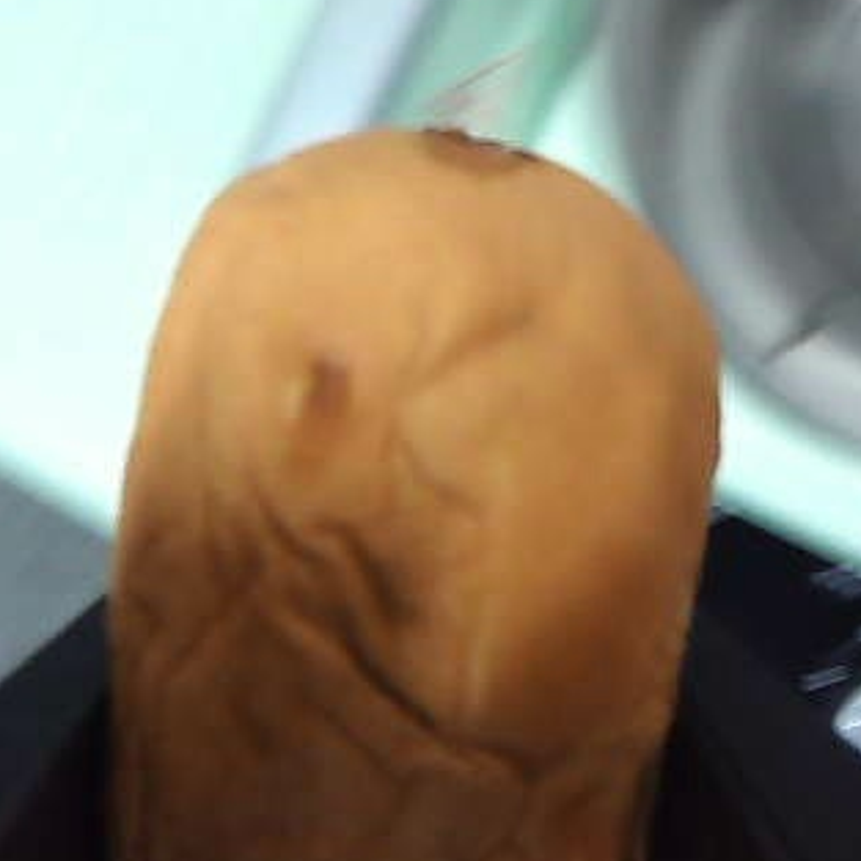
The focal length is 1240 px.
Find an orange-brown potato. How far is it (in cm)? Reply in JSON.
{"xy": [430, 438], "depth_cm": 7.8}
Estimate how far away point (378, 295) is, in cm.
8.1
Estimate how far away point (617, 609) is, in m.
0.08
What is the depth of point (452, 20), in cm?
25.7
